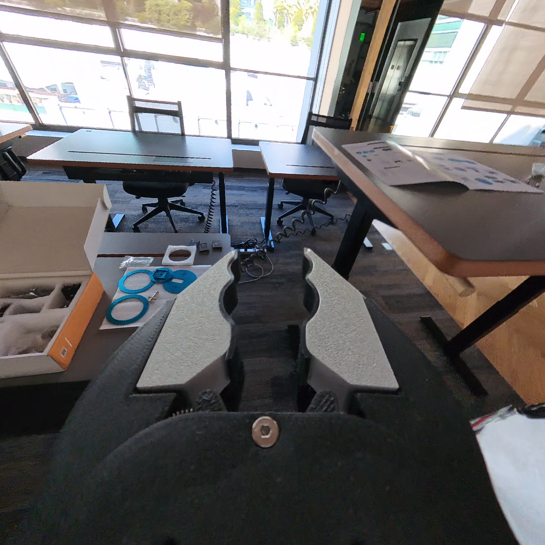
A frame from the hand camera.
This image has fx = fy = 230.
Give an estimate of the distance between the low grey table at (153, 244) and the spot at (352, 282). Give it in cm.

157.2 centimeters

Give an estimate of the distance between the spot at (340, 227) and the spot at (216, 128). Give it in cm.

238.3 centimeters

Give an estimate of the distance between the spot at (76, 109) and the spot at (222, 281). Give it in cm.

440.4 centimeters

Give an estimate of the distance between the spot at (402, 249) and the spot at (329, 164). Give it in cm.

125.6 centimeters

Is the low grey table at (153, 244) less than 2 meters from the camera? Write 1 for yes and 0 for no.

1

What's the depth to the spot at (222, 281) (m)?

0.105 meters

